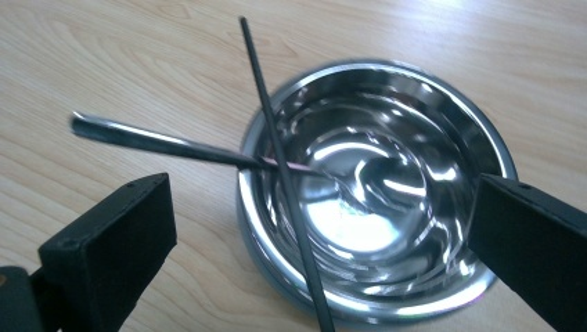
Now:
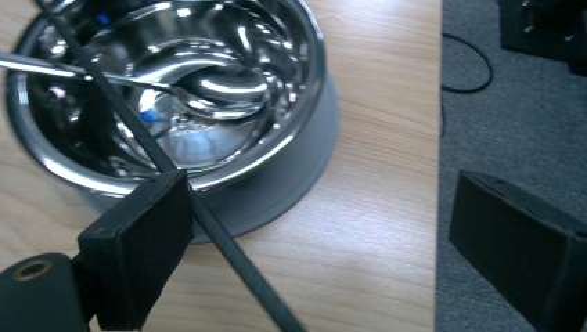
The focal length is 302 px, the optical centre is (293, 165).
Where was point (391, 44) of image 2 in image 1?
[542, 149]
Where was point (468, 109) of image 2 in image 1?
hidden
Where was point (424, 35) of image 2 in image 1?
[578, 143]
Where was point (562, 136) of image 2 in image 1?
out of view
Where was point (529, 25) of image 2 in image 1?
out of view
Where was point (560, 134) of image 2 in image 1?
out of view
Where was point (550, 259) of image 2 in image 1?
on the gripper
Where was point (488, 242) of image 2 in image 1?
on the gripper
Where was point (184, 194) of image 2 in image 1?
on the gripper
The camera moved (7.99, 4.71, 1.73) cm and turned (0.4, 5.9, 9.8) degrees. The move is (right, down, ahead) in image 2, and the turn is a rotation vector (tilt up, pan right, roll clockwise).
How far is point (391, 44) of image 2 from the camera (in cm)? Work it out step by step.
In image 1: (542, 149)
Lens distortion: small
Without the rotation = (542, 149) rotated by (-0.4, -5.9, -9.8) degrees = (488, 116)
Shift in x = 488 − 391 = 97 px
Pixels from centre = 488 − 293 = 195 px
Depth = (focal length × move right − pixels from centre × move ahead) / shift = (302 × 7.99 − 195 × 1.73) / 97 = (2412.98 − 337.35) / 97 = 2075.63 / 97 = 21.4 cm
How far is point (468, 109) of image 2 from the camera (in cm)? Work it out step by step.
In image 1: hidden, so can't triangulate
Depth ≈ 96.8 cm
